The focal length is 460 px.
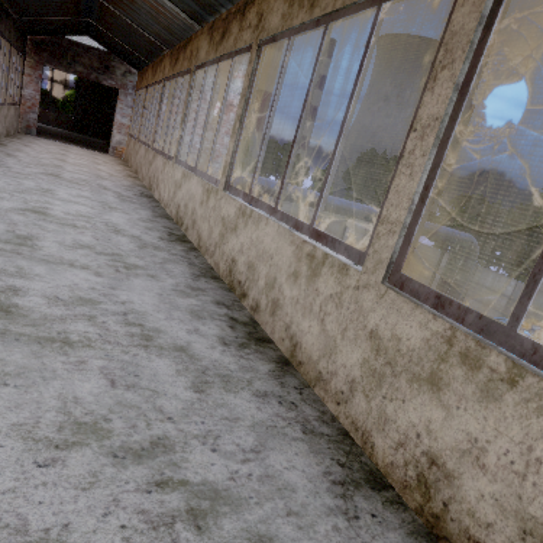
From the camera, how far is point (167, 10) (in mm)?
8044

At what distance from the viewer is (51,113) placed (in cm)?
2477

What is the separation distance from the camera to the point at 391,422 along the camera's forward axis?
2189 millimetres

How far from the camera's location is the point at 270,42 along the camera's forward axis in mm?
4774

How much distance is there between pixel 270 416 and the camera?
2.40 m

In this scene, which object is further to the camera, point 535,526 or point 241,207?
point 241,207

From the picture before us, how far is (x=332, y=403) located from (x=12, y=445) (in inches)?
65.9

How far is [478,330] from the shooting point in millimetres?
1905

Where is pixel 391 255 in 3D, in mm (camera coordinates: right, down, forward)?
(615, -69, 2442)

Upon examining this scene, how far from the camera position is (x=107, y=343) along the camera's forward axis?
2.67 meters

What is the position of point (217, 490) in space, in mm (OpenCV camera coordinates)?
(-212, 863, 1732)

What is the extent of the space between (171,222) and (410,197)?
17.6 ft

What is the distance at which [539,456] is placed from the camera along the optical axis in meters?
1.54

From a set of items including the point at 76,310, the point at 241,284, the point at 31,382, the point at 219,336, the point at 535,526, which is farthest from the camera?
the point at 241,284

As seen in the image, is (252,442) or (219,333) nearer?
(252,442)

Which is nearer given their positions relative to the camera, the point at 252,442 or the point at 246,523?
the point at 246,523

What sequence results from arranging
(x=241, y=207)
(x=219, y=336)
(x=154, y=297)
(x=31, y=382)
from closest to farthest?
(x=31, y=382) < (x=219, y=336) < (x=154, y=297) < (x=241, y=207)

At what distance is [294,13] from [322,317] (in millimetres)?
2800

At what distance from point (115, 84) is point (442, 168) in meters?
16.3

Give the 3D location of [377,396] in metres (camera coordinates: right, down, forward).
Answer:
(0.53, 0.64, 2.32)

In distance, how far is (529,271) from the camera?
1106 inches

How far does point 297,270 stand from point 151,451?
1.81 metres

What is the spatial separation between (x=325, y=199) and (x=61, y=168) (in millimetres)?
8166
